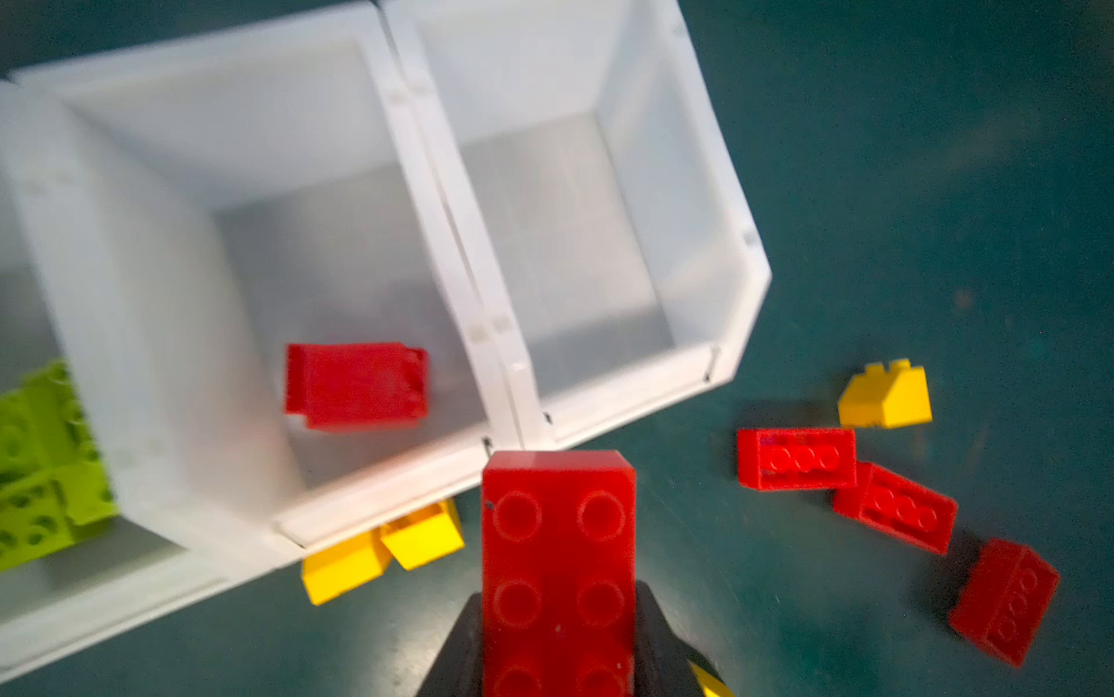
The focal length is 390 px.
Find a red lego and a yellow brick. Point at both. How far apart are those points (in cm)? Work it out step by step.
Red lego: at (559, 499), depth ≈ 7.8 cm
Yellow brick: at (423, 535), depth ≈ 18.7 cm
Offset in the image plane ≈ 7.7 cm
Depth offset = 18.7 - 7.8 = 10.9 cm
Straight-line distance = √(offset in the image plane² + depth offset²) = √(7.7² + 10.9²) = 13.3 cm
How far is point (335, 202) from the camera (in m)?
0.208
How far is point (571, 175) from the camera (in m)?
0.230
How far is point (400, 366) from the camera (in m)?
0.187
